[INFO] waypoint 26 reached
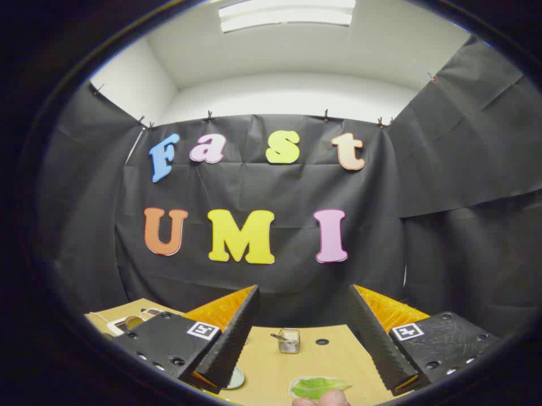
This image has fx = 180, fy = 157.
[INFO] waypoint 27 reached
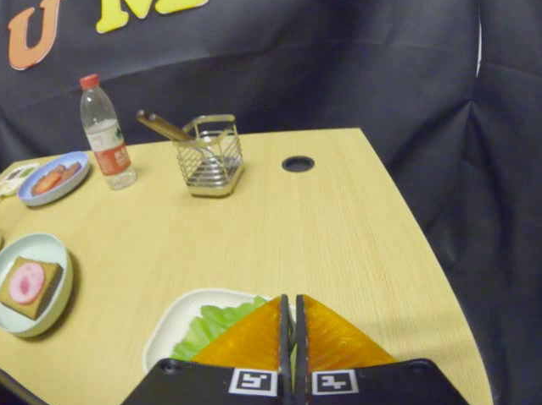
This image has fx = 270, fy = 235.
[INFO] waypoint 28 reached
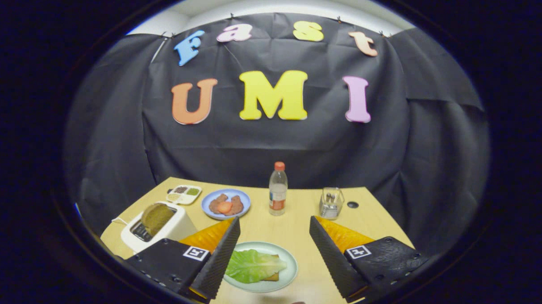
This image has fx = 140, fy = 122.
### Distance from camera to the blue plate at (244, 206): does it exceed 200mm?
yes

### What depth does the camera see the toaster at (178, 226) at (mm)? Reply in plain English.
233mm from the camera.

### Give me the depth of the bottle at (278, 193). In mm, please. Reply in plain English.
Looks like 468mm.

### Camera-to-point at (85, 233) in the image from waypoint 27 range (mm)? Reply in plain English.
The point at (85, 233) in the image from waypoint 27 sits about 363mm away.

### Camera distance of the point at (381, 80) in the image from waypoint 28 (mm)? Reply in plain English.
Roughly 579mm from the viewpoint.

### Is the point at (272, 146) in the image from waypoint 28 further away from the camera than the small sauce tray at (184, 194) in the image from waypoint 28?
yes

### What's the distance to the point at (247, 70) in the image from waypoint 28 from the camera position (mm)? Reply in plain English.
678mm, roughly.

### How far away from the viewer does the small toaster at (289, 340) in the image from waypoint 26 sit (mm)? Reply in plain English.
The depth is 482mm.

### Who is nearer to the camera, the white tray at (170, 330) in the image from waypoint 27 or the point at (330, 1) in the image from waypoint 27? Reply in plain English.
Going with the white tray at (170, 330) in the image from waypoint 27.

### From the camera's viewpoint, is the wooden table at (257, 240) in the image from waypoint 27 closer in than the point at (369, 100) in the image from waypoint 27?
yes

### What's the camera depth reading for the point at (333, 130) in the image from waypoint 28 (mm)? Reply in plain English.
730mm from the camera.

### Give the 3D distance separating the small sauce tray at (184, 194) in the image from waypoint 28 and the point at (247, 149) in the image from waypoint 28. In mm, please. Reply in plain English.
441mm or so.

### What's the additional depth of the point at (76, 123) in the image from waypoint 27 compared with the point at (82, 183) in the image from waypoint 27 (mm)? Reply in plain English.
By about 205mm.

